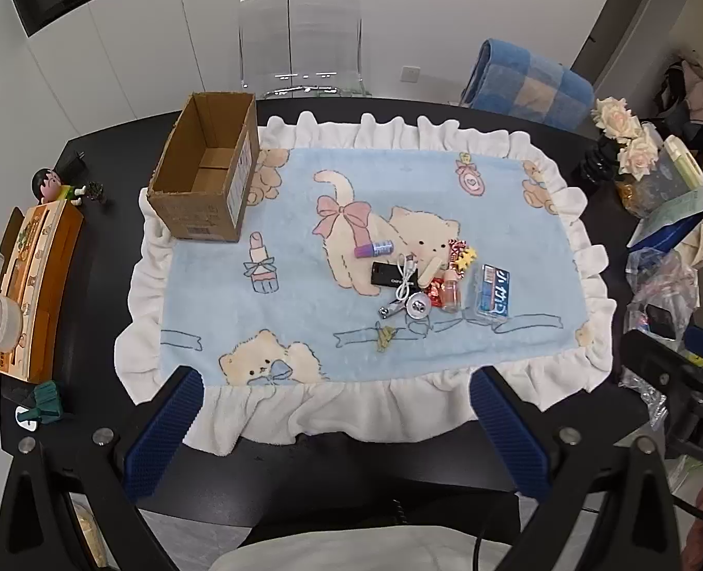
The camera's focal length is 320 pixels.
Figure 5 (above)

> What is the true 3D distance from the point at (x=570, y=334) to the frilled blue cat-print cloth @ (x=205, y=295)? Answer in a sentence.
The Euclidean distance from the point at (x=570, y=334) to the frilled blue cat-print cloth @ (x=205, y=295) measures 23.1 inches.
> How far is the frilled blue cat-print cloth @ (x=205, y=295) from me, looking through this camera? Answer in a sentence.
In camera coordinates, the frilled blue cat-print cloth @ (x=205, y=295) has a depth of 16.3 inches.
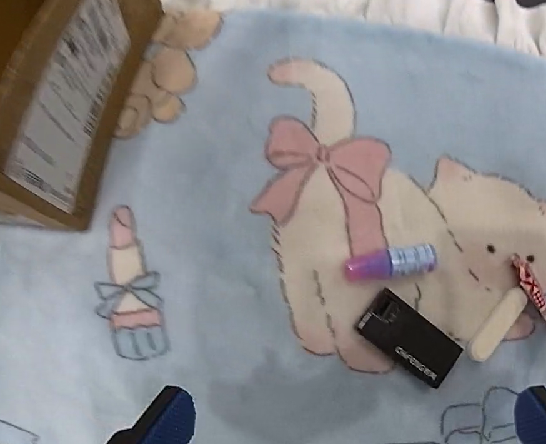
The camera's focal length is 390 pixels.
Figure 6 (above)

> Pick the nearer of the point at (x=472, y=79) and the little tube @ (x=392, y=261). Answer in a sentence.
From the camera's viewpoint, the closer of the point at (x=472, y=79) and the little tube @ (x=392, y=261) is the little tube @ (x=392, y=261).
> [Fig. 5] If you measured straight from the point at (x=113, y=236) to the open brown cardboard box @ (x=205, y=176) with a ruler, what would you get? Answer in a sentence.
Going straight from the point at (x=113, y=236) to the open brown cardboard box @ (x=205, y=176) covers 8.1 inches.
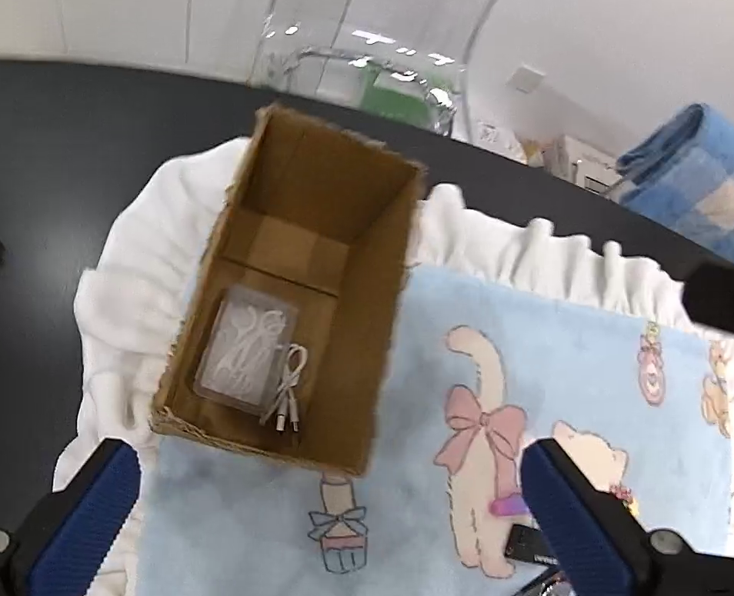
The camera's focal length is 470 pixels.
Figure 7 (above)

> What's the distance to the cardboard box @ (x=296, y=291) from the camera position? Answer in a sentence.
Judging by eye, the cardboard box @ (x=296, y=291) is 14.7 inches from the camera.
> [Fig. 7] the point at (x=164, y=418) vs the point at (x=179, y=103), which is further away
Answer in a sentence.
From the camera's viewpoint, the farther of the point at (x=164, y=418) and the point at (x=179, y=103) is the point at (x=179, y=103).
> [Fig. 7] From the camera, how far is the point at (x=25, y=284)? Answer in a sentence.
The point at (x=25, y=284) has a depth from the camera of 12.6 inches.
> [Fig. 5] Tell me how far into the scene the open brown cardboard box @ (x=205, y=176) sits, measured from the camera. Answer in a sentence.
The camera is separated from the open brown cardboard box @ (x=205, y=176) by 18.6 inches.
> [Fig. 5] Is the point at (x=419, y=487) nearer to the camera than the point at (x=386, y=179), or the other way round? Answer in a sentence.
Looking at the point at (x=386, y=179) and the point at (x=419, y=487), what sits nearer the lens is the point at (x=419, y=487).
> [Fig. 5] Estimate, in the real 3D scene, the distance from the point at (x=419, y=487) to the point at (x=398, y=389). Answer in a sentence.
The direct distance between the point at (x=419, y=487) and the point at (x=398, y=389) works out to 5.7 inches.
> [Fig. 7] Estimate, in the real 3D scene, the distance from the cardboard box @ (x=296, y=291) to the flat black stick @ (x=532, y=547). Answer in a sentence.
The distance separating the cardboard box @ (x=296, y=291) and the flat black stick @ (x=532, y=547) is roughly 12.1 inches.
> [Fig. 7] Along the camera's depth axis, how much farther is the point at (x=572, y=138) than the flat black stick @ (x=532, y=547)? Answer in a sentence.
The additional distance from the camera to the point at (x=572, y=138), beyond the flat black stick @ (x=532, y=547), is 42.0 inches.
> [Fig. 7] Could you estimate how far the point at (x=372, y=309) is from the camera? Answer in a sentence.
The point at (x=372, y=309) appears at a camera distance of 11.4 inches.
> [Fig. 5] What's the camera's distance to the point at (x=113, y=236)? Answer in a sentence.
Seen from the camera, the point at (x=113, y=236) lies at a depth of 17.5 inches.
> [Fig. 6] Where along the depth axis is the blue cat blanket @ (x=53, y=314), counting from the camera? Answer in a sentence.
The camera depth at the blue cat blanket @ (x=53, y=314) is 8.9 inches.
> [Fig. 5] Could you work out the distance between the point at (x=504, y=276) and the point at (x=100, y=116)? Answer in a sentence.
As the crow flies, the point at (x=504, y=276) to the point at (x=100, y=116) is 75.0 inches.
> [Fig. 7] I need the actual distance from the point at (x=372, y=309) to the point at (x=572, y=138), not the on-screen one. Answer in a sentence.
The actual distance between the point at (x=372, y=309) and the point at (x=572, y=138) is close to 56.8 inches.
